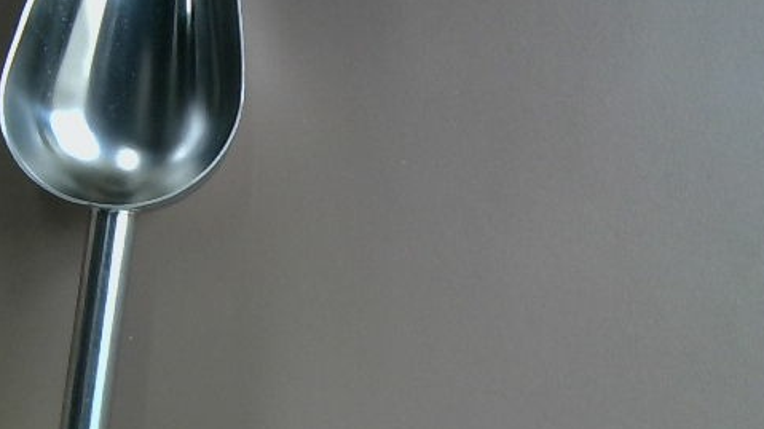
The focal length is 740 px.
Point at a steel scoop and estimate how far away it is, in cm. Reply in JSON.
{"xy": [133, 62], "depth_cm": 31.1}
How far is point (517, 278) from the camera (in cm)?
33.7
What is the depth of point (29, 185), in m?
0.336
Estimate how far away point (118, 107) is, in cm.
30.7
